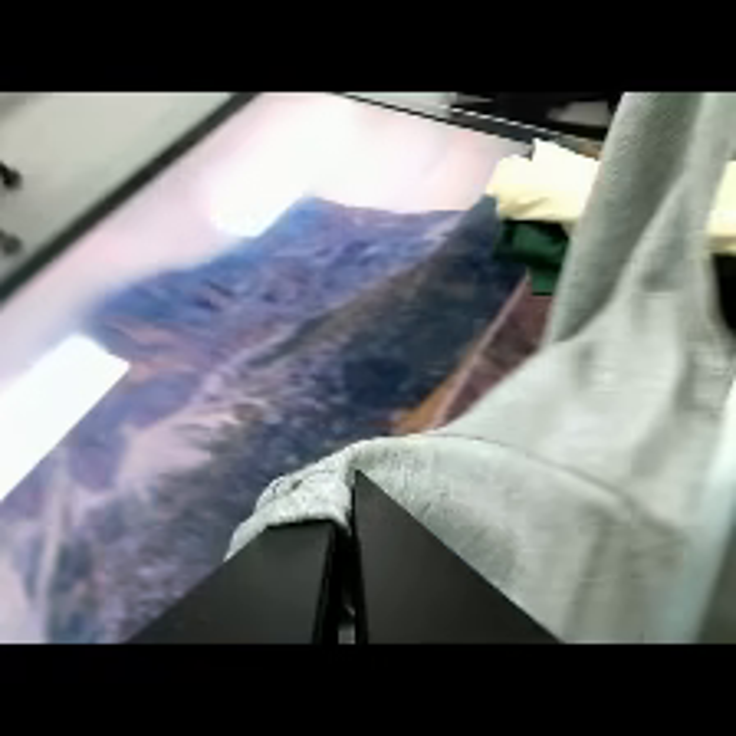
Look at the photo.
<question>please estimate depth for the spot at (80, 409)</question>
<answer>90.7 cm</answer>
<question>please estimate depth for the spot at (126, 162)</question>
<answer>124.5 cm</answer>
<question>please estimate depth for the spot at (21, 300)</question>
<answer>104.1 cm</answer>
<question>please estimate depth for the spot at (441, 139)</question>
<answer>124.4 cm</answer>
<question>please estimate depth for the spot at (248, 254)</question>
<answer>107.6 cm</answer>
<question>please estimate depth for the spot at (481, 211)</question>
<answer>110.8 cm</answer>
